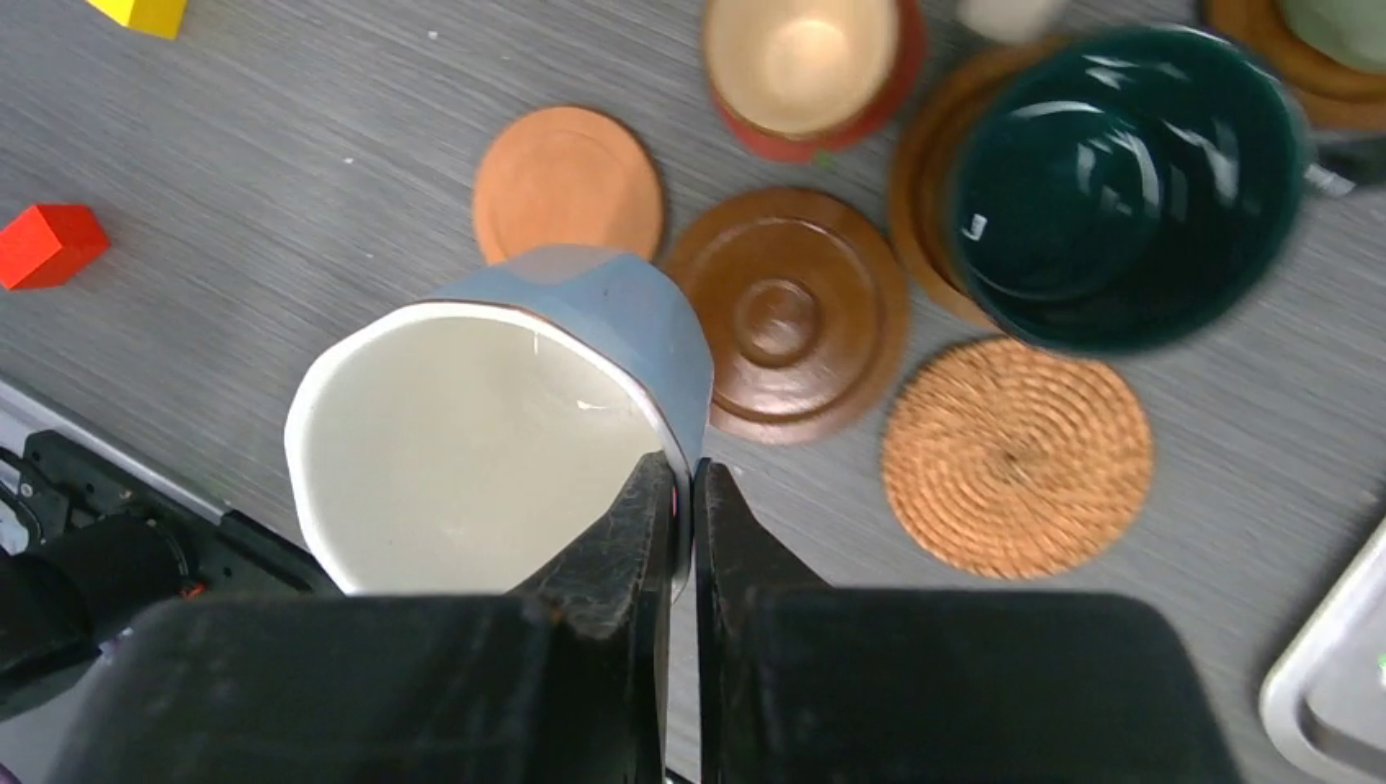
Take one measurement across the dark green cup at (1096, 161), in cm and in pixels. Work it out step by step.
Real size ≈ 8.5 cm
Endpoints: (1014, 79), (1237, 302)
Size in the image = sqrt((1237 - 1014)^2 + (302 - 79)^2) = 315 px
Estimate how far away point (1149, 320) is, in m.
0.21
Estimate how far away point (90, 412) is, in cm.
41.5
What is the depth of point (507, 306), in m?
0.12
